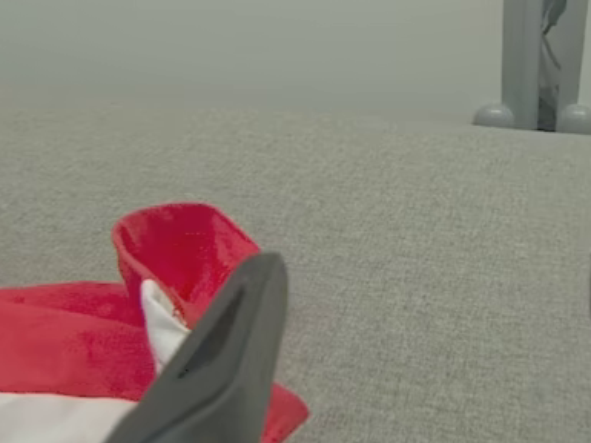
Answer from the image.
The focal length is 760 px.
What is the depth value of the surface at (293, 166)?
366 millimetres
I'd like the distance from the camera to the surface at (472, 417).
221 millimetres
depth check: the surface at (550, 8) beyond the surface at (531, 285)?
Yes
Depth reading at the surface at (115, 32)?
774 millimetres
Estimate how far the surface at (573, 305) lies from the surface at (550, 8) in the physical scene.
448 millimetres
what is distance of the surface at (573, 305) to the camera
255 millimetres
